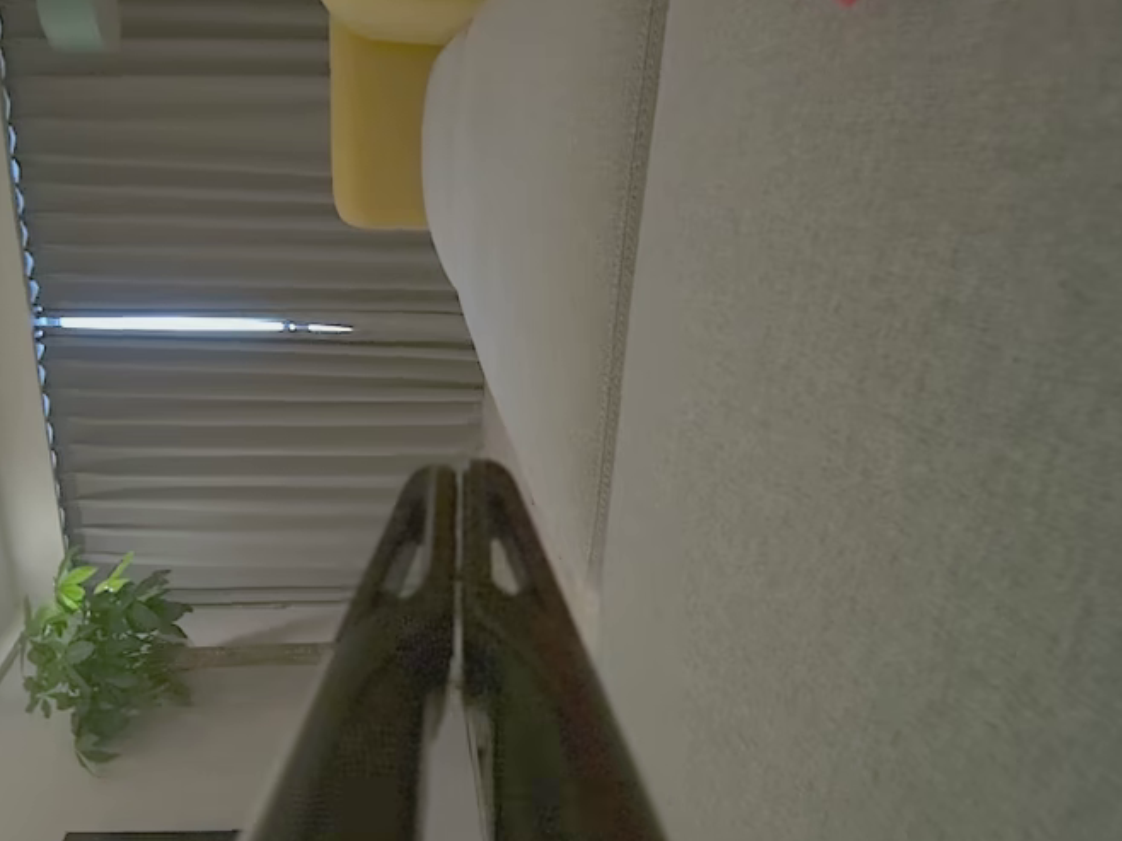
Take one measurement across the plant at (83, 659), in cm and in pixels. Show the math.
Actual span ~ 70.2 cm
Opposite edges: (29, 701), (168, 596)
Span in the image = sqrt((168 - 29)**2 + (701 - 596)**2) = 174 px
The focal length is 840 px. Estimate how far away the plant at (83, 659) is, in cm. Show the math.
Distance = focal length * actual span / span in the image = 840 * 70.2 / 174 = 338.9 cm
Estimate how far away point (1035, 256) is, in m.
0.146
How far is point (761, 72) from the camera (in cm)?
25.2
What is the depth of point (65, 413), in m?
3.897
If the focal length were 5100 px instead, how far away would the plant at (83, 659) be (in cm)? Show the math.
Distance = focal length * actual span / span in the image = 5100 * 70.2 / 174 = 2057.6 cm
